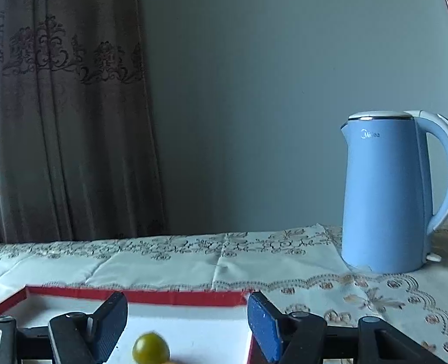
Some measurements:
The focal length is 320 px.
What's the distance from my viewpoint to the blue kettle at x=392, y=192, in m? 0.417 m or so.
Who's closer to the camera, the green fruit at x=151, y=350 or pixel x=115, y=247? That would be the green fruit at x=151, y=350.
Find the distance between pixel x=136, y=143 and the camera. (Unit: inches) Approximately 53.9 in.
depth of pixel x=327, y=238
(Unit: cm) Maybe 58.9 cm.
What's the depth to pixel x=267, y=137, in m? Depth: 1.197 m.
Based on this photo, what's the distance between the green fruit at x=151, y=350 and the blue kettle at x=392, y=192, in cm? About 36.8 cm.
